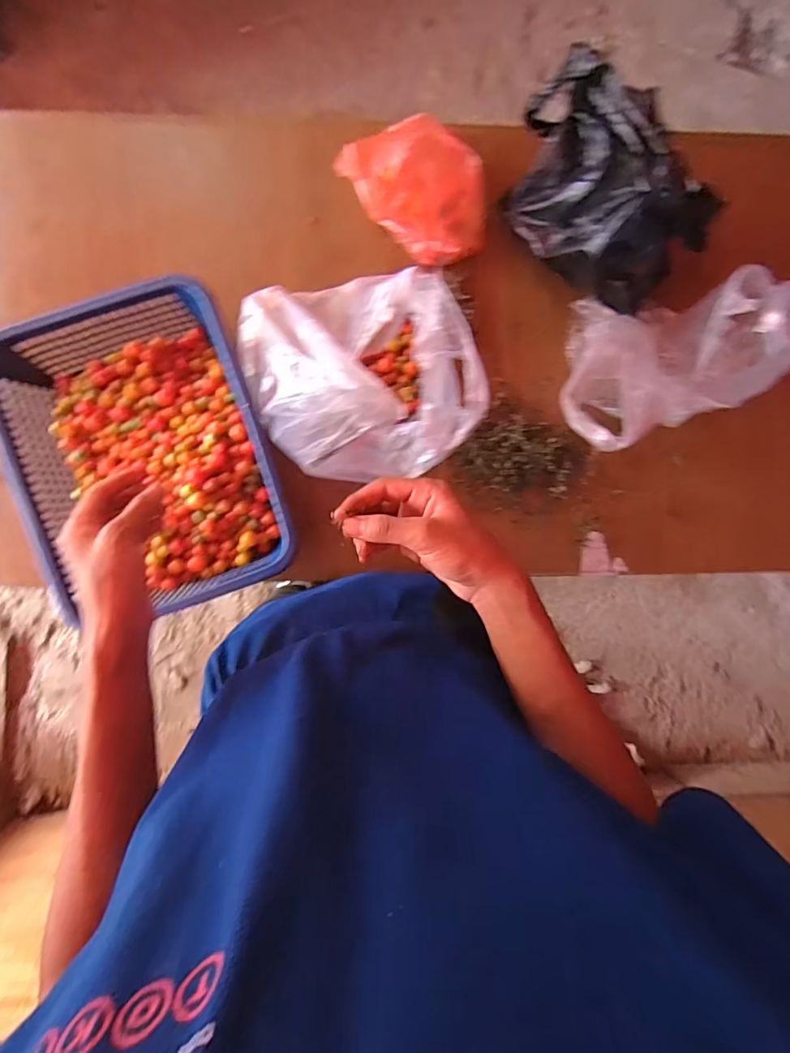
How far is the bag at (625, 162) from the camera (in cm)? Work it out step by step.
Endpoints: (525, 109), (701, 250)
Physical span ≈ 25.0 cm
Span in the image = √((701 - 525)² + (250 - 109)²) = 226 px
Focal length ≈ 500 px
Depth = focal length · physical span / span in the image = 500 · 25.0 / 226 = 55.3 cm
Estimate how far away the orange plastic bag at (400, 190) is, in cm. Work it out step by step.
Endpoints: (381, 130), (473, 254)
Physical span ≈ 18.1 cm
Span in the image = √((473 - 381)² + (254 - 130)²) = 154 px
Depth = focal length · physical span / span in the image = 500 · 18.1 / 154 = 58.8 cm
